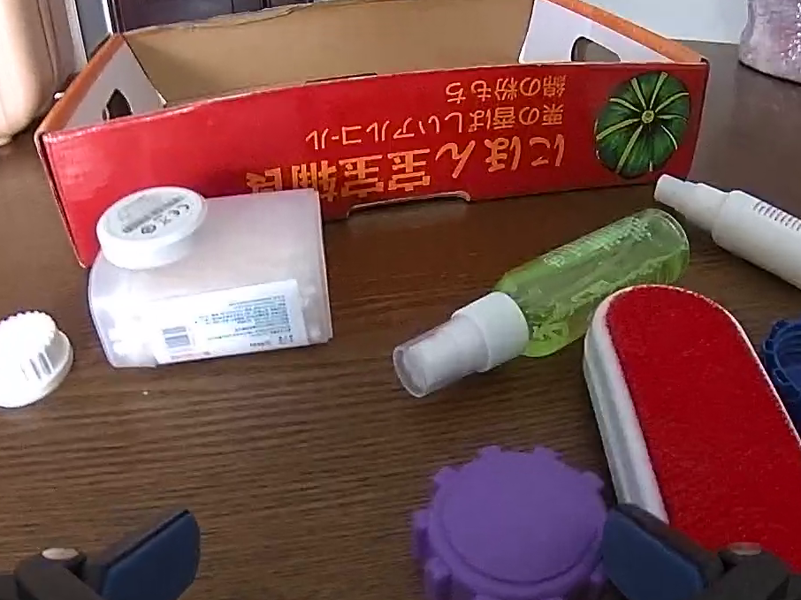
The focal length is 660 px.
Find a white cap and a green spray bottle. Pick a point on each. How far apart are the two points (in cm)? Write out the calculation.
White cap: at (482, 335), depth ≈ 20.7 cm
Green spray bottle: at (536, 311), depth ≈ 21.3 cm
Difference across the image ≈ 2.0 cm
Depth difference = 21.3 − 20.7 = 0.6 cm
Straight-line distance = √(difference across the image² + depth difference²) = √(2.0² + 0.6²) = 2.1 cm
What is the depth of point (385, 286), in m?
0.269
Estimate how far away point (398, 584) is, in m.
0.166
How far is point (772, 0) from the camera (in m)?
0.494
